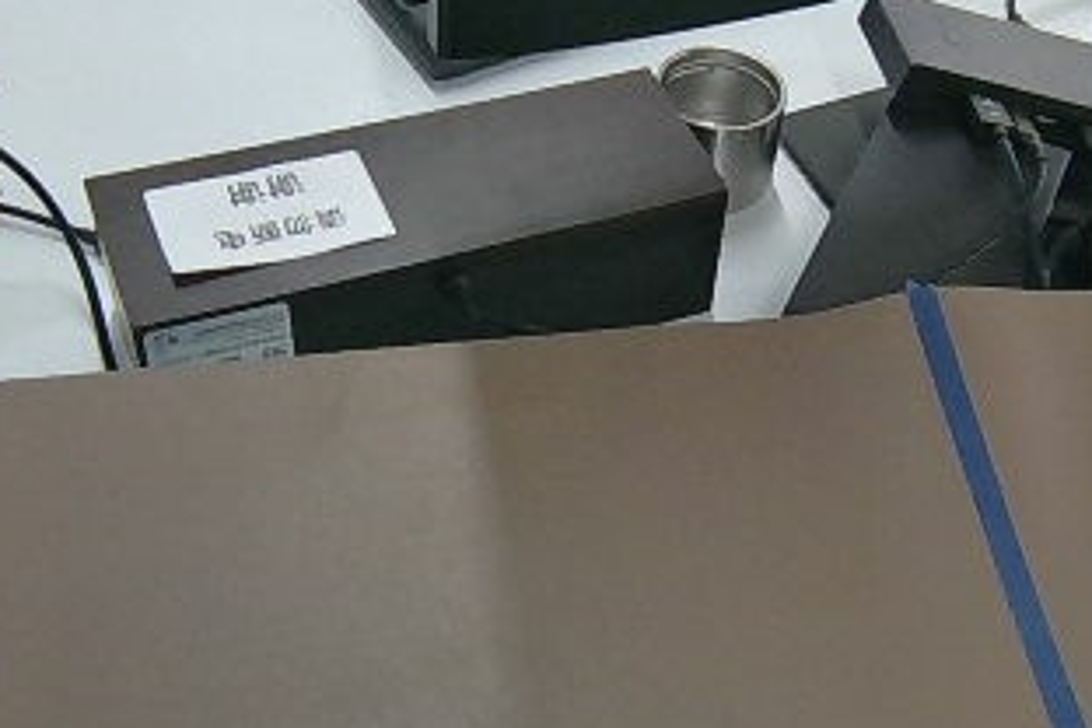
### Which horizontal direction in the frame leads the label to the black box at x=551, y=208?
right

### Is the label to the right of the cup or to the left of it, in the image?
left

